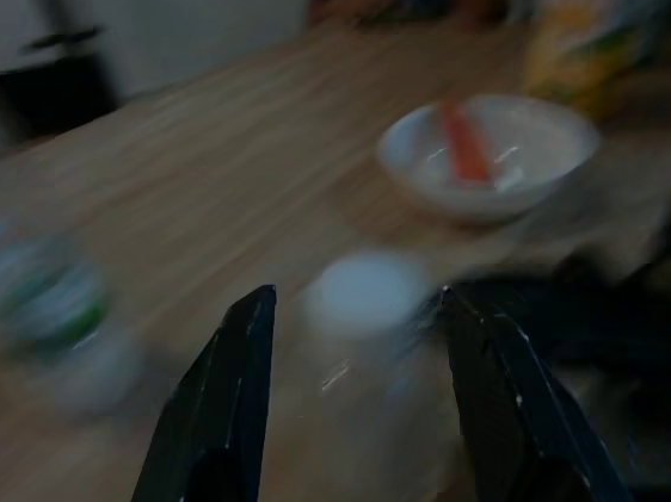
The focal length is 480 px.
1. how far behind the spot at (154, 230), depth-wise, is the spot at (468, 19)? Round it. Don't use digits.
Forty-two centimetres
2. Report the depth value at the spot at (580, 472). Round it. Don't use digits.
Six centimetres
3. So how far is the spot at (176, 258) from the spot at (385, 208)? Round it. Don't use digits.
Nineteen centimetres
